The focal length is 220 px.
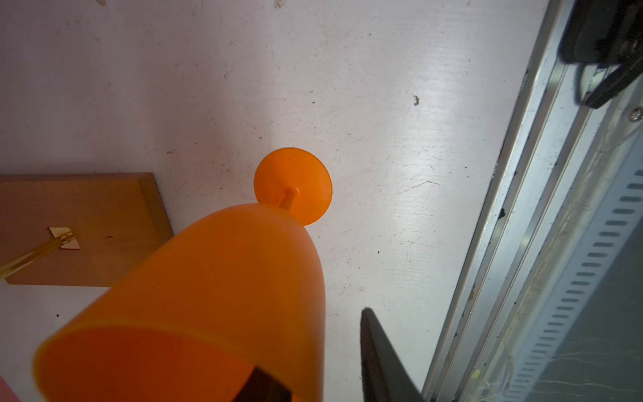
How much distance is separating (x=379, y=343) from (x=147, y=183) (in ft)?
0.777

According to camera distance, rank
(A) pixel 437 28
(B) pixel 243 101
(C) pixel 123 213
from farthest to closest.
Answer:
(C) pixel 123 213 > (B) pixel 243 101 > (A) pixel 437 28

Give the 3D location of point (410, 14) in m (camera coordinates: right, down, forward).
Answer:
(0.062, -0.122, 0.159)

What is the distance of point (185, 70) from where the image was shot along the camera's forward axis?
183 mm

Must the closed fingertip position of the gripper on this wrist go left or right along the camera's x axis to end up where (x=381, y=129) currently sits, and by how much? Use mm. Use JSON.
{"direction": "right", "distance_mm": 50}

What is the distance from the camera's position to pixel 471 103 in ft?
0.582

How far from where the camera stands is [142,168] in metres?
0.218

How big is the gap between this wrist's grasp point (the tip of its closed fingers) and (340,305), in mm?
186

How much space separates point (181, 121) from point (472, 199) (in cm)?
27.1

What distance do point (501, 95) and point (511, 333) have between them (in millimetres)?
252

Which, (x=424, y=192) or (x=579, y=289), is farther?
(x=579, y=289)

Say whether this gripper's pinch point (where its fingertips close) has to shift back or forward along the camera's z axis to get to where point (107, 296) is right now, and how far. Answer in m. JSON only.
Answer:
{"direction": "back", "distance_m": 0.037}

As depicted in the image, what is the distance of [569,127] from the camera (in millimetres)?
179

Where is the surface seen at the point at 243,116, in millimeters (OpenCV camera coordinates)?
(-69, -66, 193)

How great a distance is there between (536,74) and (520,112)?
25mm

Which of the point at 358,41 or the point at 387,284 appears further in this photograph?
the point at 387,284

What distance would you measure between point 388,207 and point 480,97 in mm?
109

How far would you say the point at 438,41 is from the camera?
16.4 centimetres

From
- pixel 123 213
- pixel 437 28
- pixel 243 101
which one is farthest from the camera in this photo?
pixel 123 213

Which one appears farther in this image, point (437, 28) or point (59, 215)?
point (59, 215)

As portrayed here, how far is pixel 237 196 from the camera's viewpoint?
0.223 m

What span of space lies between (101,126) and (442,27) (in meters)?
0.297

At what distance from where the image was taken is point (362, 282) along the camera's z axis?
0.251 m

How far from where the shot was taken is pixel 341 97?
18.2cm

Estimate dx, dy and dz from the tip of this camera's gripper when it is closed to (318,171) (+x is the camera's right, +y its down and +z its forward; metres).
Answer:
(-0.003, -0.074, 0.111)

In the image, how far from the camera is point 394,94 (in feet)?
0.586

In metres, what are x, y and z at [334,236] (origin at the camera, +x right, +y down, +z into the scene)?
(0.011, 0.037, 0.232)
